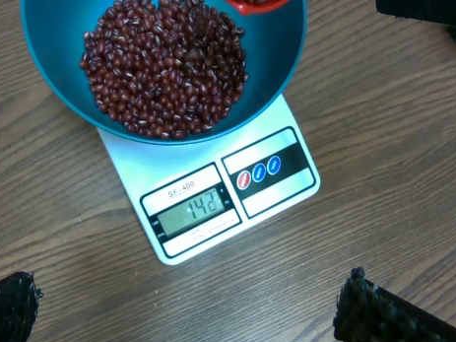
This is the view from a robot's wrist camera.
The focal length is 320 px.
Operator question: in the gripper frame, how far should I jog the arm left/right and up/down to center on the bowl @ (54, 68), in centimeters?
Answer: Aligning the claw with the bowl @ (54, 68) in the gripper frame takes 8.4 cm to the left and 4.7 cm up.
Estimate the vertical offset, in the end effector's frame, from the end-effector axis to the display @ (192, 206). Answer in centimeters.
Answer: Move 6.3 cm down.
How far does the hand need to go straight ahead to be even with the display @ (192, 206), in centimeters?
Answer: 15.4 cm or so.
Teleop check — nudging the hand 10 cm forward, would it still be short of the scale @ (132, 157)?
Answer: yes
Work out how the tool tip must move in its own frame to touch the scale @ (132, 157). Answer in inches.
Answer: Go 1.9 in to the left, 1.0 in down and 6.5 in forward.
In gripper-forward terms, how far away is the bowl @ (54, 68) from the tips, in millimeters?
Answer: Roughly 133 mm.
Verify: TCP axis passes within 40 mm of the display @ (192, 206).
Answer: no
